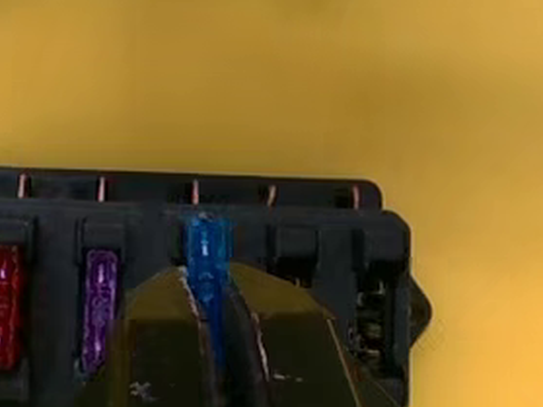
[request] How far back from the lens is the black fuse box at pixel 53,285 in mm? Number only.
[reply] 127
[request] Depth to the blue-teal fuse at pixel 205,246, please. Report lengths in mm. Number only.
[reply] 104
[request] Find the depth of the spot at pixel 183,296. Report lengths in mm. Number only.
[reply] 83
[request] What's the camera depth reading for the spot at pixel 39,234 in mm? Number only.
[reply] 127
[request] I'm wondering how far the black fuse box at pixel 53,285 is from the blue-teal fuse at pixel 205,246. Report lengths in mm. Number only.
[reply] 37
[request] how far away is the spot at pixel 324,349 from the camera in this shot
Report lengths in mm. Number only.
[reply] 75
